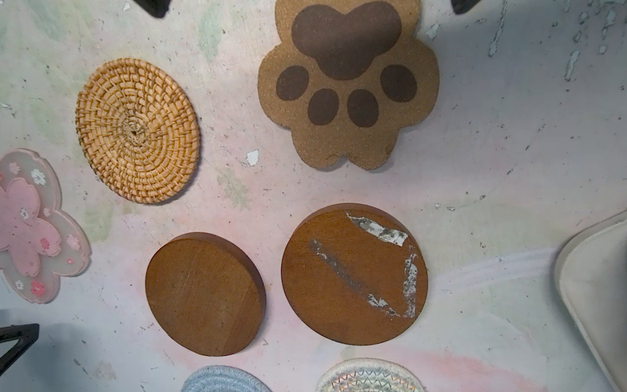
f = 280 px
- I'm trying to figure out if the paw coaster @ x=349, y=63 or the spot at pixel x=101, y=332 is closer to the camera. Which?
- The paw coaster @ x=349, y=63, it seems.
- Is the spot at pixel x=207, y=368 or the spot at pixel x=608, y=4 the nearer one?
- The spot at pixel x=608, y=4, I think.
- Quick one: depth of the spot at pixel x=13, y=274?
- 12.0 inches or so.
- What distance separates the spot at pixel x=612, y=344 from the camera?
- Approximately 8.0 inches.
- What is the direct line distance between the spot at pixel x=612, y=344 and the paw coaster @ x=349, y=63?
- Around 9.8 inches.
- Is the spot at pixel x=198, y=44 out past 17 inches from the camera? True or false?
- False
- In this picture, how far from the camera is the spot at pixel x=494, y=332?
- Close to 8.6 inches.
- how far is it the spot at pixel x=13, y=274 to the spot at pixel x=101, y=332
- Somewhere around 4.3 inches.
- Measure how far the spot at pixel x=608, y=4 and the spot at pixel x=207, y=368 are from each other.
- Looks like 15.3 inches.
